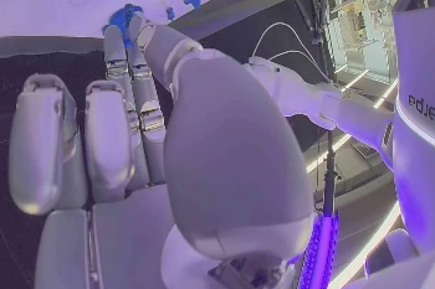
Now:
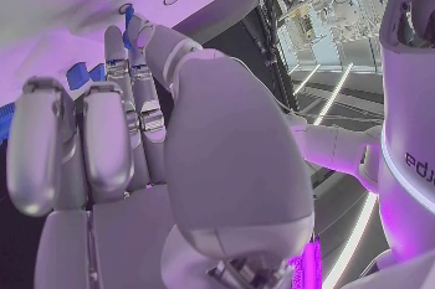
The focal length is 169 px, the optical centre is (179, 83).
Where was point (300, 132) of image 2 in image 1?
[335, 99]
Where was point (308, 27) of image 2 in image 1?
[361, 26]
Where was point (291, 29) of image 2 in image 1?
[343, 24]
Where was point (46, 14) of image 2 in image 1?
out of view
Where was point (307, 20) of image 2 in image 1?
[361, 18]
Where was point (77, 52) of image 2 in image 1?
out of view
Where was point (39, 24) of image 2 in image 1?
out of view
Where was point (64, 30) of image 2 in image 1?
out of view
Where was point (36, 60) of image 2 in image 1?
out of view
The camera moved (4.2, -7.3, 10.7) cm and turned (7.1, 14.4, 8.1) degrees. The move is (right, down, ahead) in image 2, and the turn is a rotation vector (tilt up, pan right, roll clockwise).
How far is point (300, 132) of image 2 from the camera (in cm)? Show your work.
Same point in image 1: (335, 99)
Lens distortion: too large to triangulate
Depth by eye ≈ 40.5 cm
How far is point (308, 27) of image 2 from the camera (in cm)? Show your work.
Same point in image 1: (361, 26)
Lens distortion: too large to triangulate
Depth by eye ≈ 270.3 cm
